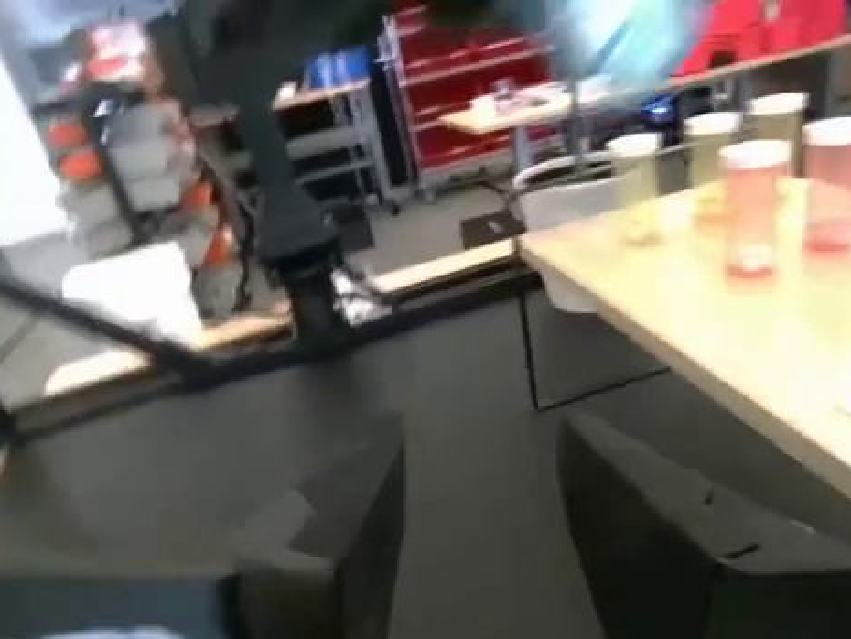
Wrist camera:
gripper centering move for the pink bottle at (837, 138) (inches; use signs: + is right and down) ... 7.4, -1.8
fingertip plane to the pink bottle at (837, 138) (inches) ... 7.9
